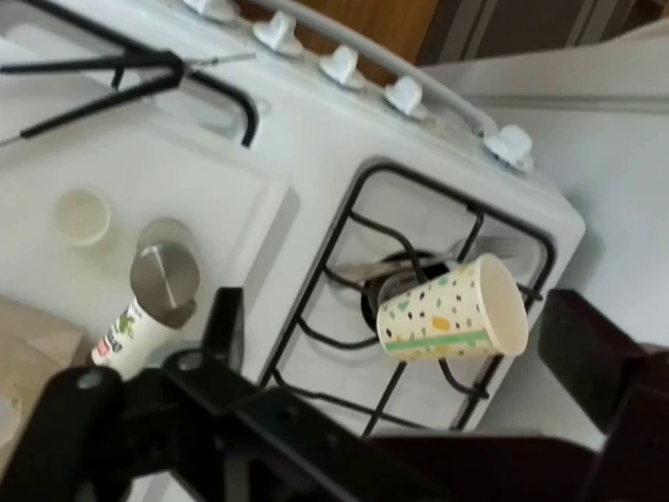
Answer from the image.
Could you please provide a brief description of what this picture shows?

The picture shows a white gas stove viewed from above, with a spotted cup and a fork on its black grate, a white tray holding several items to the left, and dark gripper jaws in the foreground.

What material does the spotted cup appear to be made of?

Paper

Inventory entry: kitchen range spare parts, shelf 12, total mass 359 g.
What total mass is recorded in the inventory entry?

359 g

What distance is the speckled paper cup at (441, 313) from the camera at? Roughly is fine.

19in

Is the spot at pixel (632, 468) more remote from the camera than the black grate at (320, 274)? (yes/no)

no

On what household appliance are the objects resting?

A white gas stove

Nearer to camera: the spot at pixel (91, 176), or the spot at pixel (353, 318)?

the spot at pixel (91, 176)

